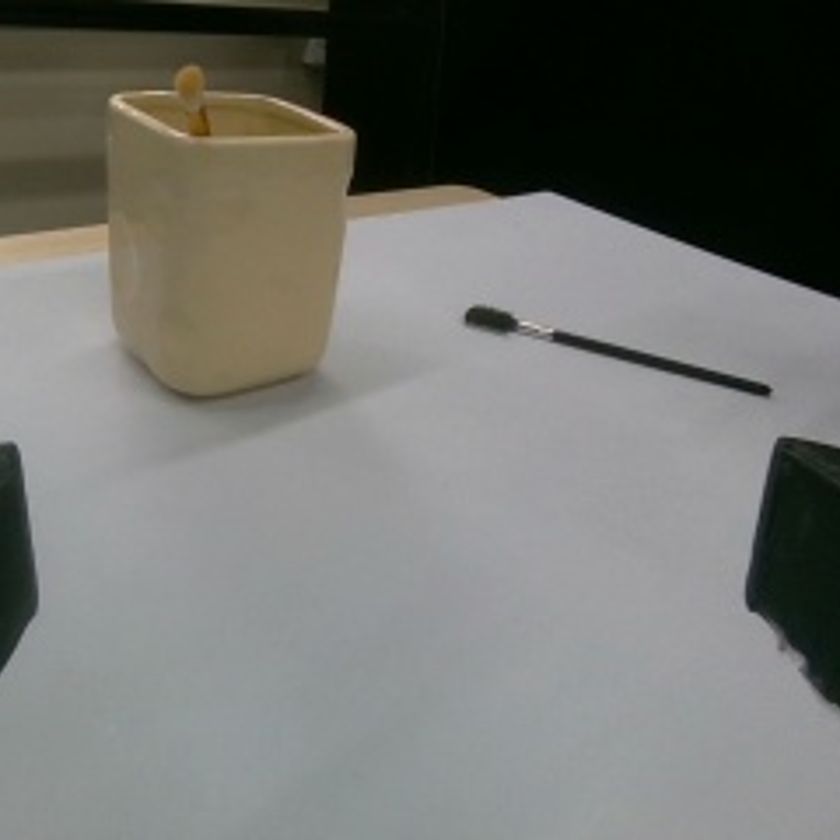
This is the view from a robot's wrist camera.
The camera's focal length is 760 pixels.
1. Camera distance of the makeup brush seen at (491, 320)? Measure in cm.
42
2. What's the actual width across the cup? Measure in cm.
10
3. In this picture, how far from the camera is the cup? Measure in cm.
27
